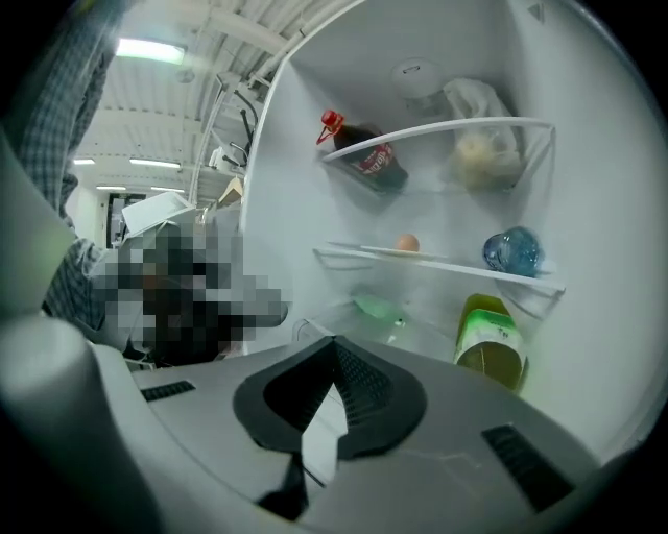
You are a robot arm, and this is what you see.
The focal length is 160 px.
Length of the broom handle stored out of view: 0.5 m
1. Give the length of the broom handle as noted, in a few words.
0.5 m
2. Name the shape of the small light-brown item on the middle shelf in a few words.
Rounded, like an egg
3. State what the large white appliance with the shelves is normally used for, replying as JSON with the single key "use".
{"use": "keeping food and drinks cold"}
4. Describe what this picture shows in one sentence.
A wrist or gripper camera looks into an open white fridge holding a few bottles, a bag and an egg-like item, with a pixelated area and a bright room to the left.
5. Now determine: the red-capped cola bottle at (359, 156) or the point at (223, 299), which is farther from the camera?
red-capped cola bottle at (359, 156)
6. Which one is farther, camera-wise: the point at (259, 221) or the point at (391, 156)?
point at (391, 156)
